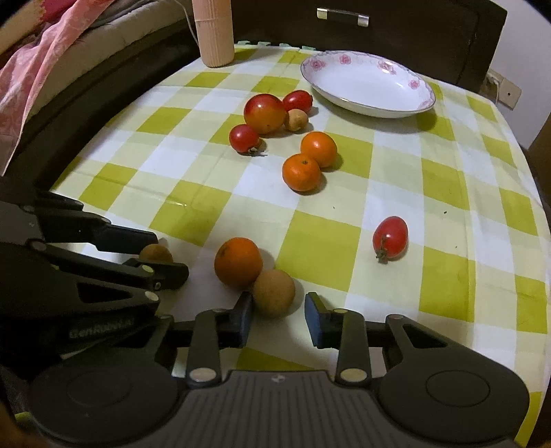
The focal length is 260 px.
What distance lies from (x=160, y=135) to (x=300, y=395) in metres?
0.297

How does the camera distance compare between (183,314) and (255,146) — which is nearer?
(183,314)

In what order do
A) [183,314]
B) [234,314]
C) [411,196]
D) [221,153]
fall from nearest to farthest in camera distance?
1. [234,314]
2. [183,314]
3. [411,196]
4. [221,153]

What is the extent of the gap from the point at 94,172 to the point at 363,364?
1.021 feet

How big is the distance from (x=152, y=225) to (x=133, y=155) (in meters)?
0.109

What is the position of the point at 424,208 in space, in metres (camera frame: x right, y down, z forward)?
(0.135, -0.028, 0.207)

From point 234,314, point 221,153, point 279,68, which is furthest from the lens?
point 279,68

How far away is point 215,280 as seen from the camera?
6.95 inches

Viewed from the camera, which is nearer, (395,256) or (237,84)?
(395,256)

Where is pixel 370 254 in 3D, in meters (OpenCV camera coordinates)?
(0.070, 0.011, 0.186)

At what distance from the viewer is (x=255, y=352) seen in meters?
0.152

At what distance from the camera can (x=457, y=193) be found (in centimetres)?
21.4

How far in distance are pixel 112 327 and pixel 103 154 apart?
0.859 ft

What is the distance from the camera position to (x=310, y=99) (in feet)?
0.847

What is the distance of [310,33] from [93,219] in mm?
469

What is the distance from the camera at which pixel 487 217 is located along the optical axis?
0.198m

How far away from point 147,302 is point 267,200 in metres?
0.137

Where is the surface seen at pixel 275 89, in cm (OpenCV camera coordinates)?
(-0.3, -20.2, 30.5)

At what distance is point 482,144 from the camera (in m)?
0.251

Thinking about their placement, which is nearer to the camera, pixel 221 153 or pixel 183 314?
pixel 183 314

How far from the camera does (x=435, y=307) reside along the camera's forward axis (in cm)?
16.2

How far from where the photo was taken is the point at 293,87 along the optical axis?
308 millimetres

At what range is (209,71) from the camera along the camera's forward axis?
13.52 inches
